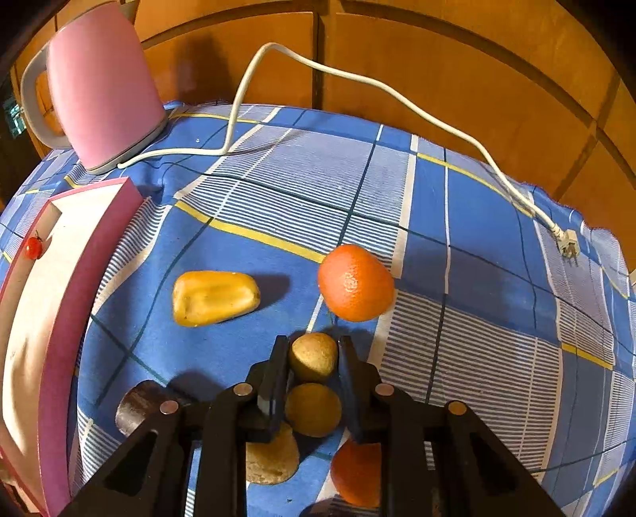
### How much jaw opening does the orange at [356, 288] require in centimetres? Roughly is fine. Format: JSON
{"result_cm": 4}

